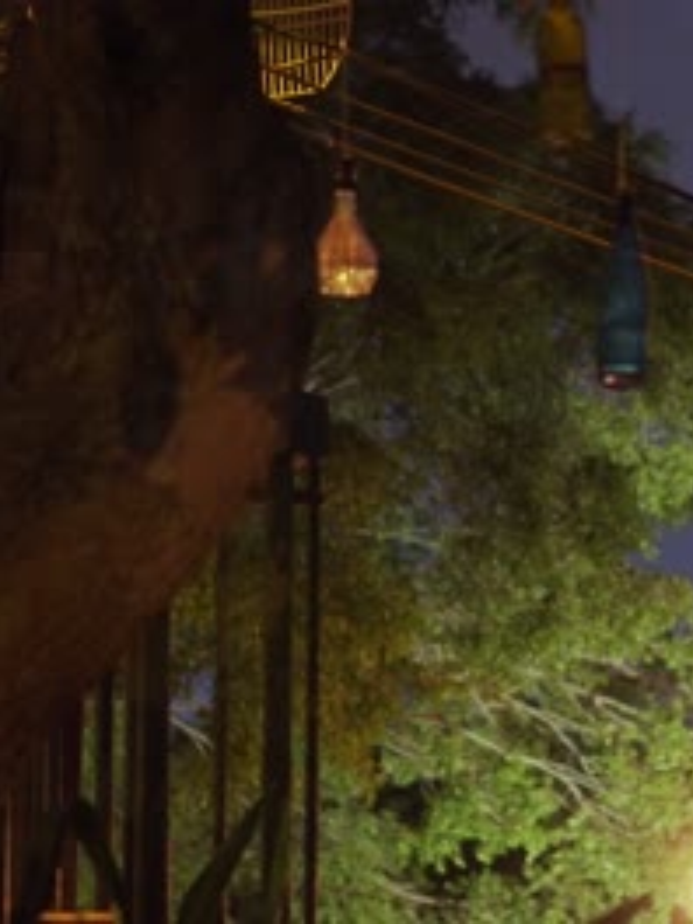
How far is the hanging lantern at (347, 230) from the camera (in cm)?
773.0
